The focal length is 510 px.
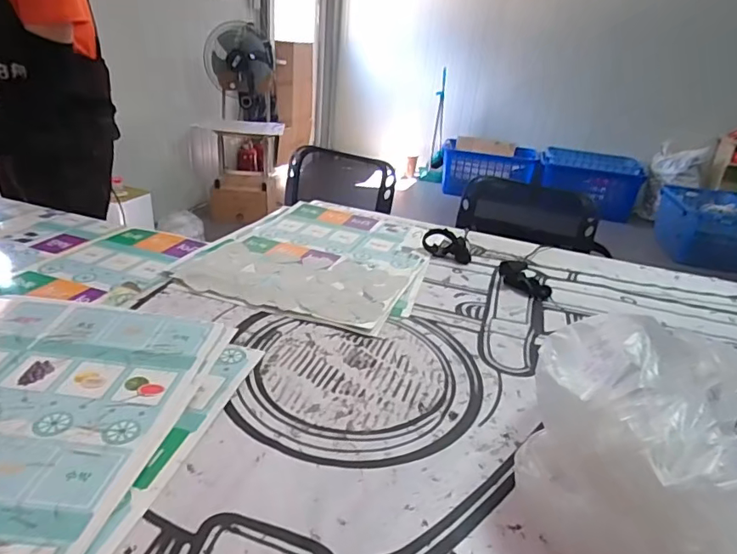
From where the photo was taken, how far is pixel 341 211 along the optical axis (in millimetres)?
1257

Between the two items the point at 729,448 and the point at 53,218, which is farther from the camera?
the point at 53,218

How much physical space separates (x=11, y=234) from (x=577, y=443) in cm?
110.6

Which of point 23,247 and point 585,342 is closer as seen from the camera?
point 585,342

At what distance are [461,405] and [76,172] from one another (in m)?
1.211

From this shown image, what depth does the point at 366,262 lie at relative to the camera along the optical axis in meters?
1.029

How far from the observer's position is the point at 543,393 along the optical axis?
0.514 metres

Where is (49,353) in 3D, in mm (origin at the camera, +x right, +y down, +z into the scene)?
(-428, 103, 679)

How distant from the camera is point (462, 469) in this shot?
22.35 inches

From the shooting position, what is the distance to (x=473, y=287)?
982mm

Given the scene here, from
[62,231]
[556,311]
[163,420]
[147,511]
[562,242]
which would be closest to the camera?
[147,511]

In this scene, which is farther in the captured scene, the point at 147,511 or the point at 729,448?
the point at 147,511

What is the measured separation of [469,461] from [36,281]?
2.503 feet

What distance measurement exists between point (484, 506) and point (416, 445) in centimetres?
10.7

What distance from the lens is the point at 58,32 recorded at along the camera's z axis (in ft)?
3.822

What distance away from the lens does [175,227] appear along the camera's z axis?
2566mm

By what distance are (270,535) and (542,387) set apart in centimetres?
30.4

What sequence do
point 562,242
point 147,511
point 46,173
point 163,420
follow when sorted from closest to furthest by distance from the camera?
point 147,511, point 163,420, point 46,173, point 562,242

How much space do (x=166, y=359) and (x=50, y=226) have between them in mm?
598

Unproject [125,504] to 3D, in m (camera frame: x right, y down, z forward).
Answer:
(-0.236, 0.220, 0.491)

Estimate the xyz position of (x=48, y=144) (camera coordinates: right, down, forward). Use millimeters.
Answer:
(-822, -340, 1303)

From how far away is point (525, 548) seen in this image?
0.482m

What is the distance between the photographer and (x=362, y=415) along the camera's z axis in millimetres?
630
